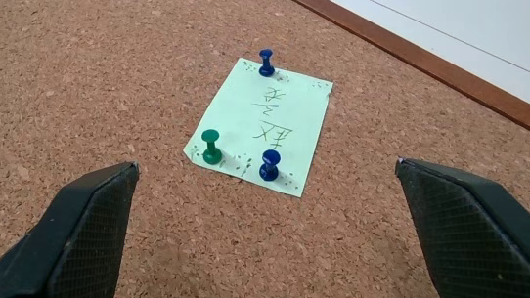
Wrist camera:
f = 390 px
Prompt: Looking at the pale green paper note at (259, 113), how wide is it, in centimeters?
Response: Around 5.1 cm.

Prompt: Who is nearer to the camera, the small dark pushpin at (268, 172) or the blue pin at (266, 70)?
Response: The small dark pushpin.

